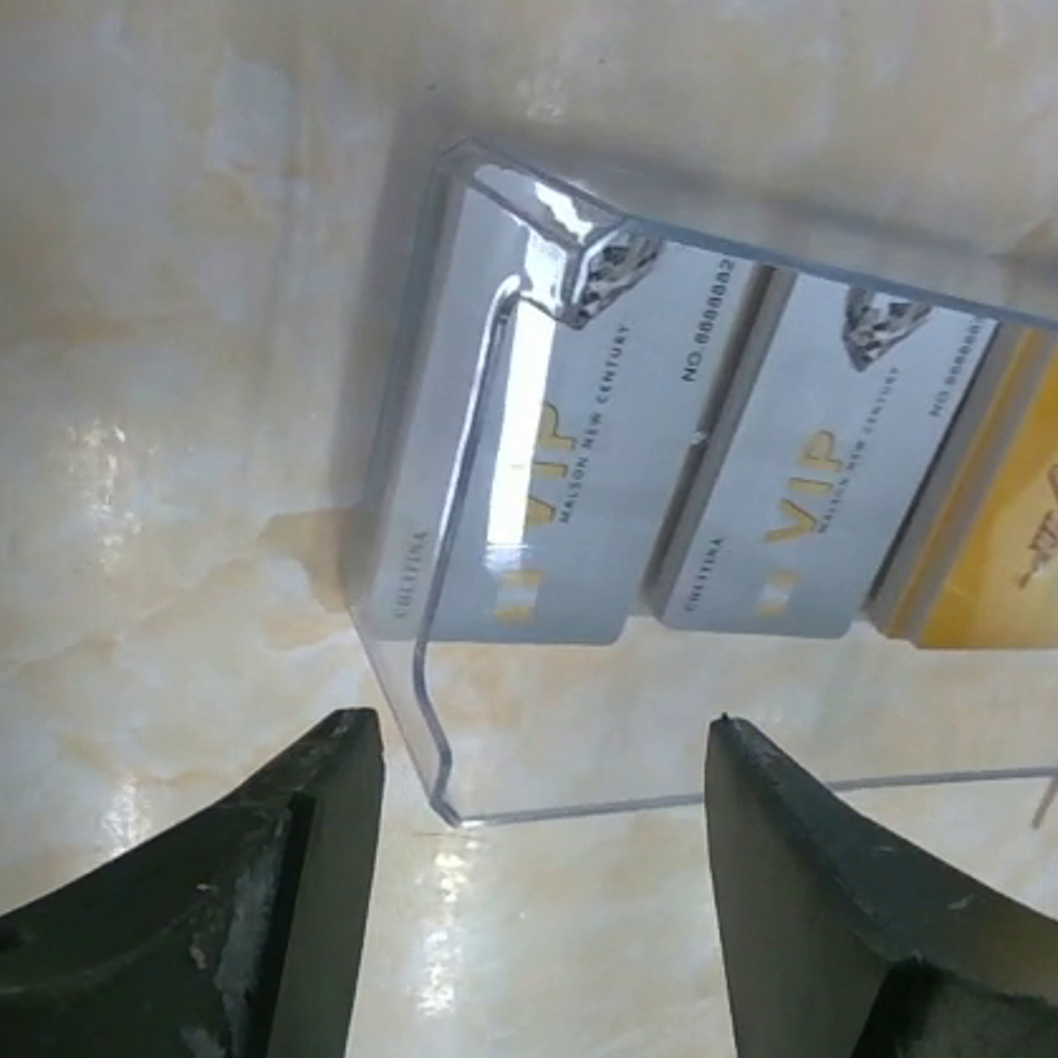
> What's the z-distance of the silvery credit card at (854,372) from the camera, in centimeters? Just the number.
23.6
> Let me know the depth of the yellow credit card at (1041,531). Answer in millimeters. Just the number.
262
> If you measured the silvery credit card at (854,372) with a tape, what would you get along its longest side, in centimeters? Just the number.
7.9
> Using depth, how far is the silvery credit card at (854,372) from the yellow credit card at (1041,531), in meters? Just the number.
0.067
